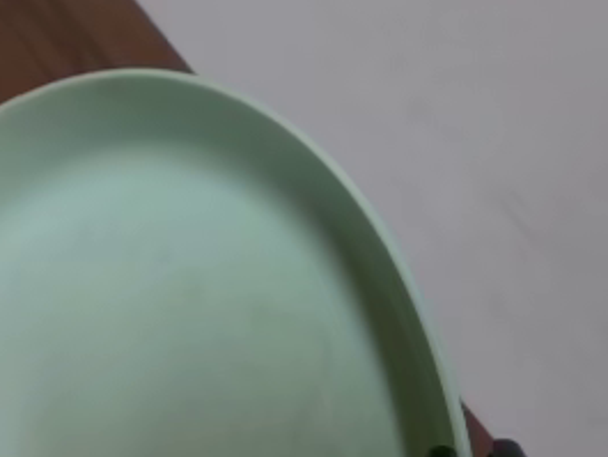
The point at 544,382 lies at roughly 0.547 m from the camera.
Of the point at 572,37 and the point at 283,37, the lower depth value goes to the point at 572,37.
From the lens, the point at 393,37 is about 0.555 m away.
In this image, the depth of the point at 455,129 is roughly 0.543 m.
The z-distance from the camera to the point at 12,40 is 0.576 m.
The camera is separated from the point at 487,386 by 0.575 m.
